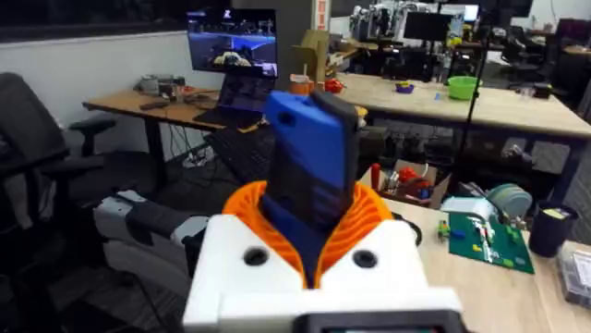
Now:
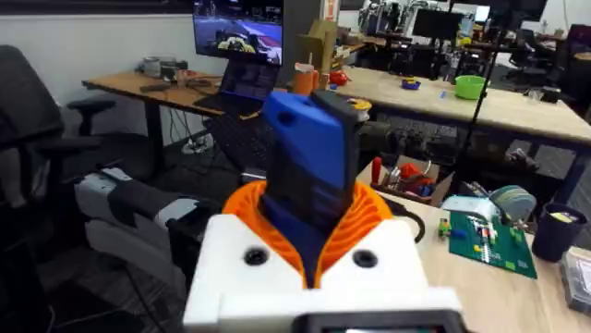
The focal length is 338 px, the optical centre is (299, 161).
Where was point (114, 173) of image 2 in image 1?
[129, 195]
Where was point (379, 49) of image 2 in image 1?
[371, 54]
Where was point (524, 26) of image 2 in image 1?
[513, 23]
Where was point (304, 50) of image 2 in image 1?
[298, 60]
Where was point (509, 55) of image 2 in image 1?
[500, 52]
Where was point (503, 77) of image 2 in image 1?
[496, 74]
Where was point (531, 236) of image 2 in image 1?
[528, 233]
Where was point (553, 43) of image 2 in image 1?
[543, 38]
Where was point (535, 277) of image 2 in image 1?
[532, 273]
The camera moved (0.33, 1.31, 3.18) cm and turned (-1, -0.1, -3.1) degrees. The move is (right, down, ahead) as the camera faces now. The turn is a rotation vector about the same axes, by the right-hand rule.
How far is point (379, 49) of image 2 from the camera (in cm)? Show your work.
Match in image 1: (371, 54)
Lens distortion: small
Corrected for the turn = (371, 54) rotated by (1, 0.1, 3.1) degrees = (378, 52)
Disparity in y = 52 - 49 = 3 px, too small to triangulate
Estimated depth ≈ 396.0 cm
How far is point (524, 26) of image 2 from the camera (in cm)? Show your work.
Match in image 1: (513, 23)
Lens distortion: small
Corrected for the turn = (513, 23) rotated by (1, 0.1, 3.1) degrees = (523, 28)
Disparity in y = 28 - 26 = 2 px, too small to triangulate
Estimated depth ≈ 559.3 cm
